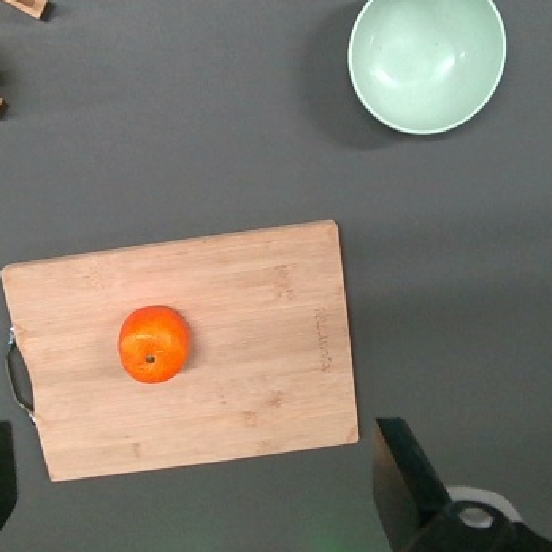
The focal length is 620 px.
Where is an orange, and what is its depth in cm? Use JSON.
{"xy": [153, 341], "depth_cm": 55.5}
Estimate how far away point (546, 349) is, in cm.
63.1
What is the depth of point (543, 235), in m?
0.605
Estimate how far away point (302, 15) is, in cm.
55.8
